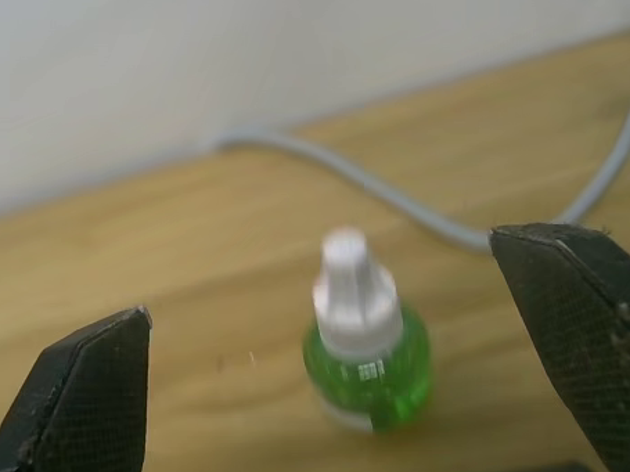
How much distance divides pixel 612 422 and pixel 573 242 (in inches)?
1.04

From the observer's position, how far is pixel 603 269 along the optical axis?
77 mm

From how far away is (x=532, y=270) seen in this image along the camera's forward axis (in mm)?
93

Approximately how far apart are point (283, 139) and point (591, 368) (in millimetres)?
256

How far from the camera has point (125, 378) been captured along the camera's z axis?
87 millimetres

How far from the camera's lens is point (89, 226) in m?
0.313

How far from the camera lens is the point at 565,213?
0.247 m

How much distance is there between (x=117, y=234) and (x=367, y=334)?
197 millimetres

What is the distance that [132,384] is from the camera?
0.293ft

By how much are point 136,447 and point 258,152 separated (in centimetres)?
25.2

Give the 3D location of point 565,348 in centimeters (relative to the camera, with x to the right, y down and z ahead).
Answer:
(3.8, 1.7, 8.4)

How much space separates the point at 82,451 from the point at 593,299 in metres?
0.071

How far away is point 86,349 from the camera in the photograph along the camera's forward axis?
0.077m

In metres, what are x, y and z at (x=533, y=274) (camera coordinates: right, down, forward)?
(0.036, 0.007, 0.092)

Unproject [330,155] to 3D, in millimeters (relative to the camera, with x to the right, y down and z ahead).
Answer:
(8, -43, 298)

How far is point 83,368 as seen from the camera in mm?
74

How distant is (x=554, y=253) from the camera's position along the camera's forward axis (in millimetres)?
85
